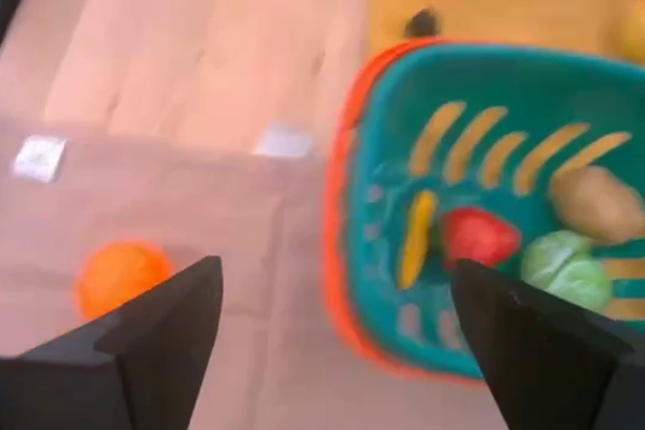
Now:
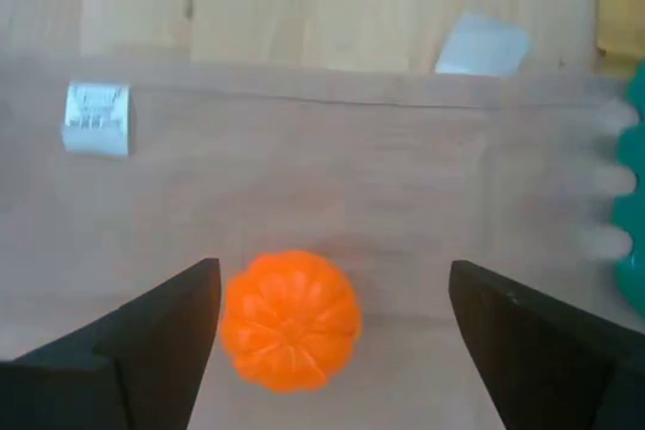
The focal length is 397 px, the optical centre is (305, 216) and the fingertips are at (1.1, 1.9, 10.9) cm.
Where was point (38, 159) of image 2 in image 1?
out of view
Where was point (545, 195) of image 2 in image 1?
[312, 233]
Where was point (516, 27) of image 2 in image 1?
[305, 132]
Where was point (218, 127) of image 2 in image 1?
[115, 171]
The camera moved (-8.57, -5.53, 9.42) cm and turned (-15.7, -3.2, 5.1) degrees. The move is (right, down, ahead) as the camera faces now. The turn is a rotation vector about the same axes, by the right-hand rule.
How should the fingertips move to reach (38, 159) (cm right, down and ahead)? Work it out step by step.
In image 1: out of view, so can't triangulate
Depth by eye ≈ 16.1 cm
Right of the camera ≈ -11.0 cm
Down from the camera ≈ -2.4 cm
Offset = (right, down, depth) - fingertips = (-11.0, -2.4, 16.1) - (1.1, 1.9, 10.9) = (-12.1, -4.3, 5.2) cm
Between the fingers? no
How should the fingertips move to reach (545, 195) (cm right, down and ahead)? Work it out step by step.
In image 1: (312, 233)
Lens distortion: small
With the camera's turn undone = (312, 233) rotated by (15.7, 3.2, -5.1) degrees = (331, 121)
Disparity in x = 331 - 545 = -214 px
Pixels from centre = 331 - 305 = 26 px
Depth = (focal length · move right - pixels from centre · move ahead) / disparity = (397 · (-8.57) - 26 · 9.42) / (-214) = (-3402.29 - 244.92) / (-214) = -3647.21 / (-214) = 17.0 cm
Right of the camera = (x - centre x) · depth / focal length = (545 - 305) · 17.0 / 397 = 10.3 cm
Down from the camera = (y - centre y) · depth / focal length = (195 - 216) · 17.0 / 397 = -0.9 cm
Offset = (right, down, depth) - fingertips = (10.3, -0.9, 17.0) - (1.1, 1.9, 10.9) = (9.2, -2.8, 6.1) cm
Between the fingers? no
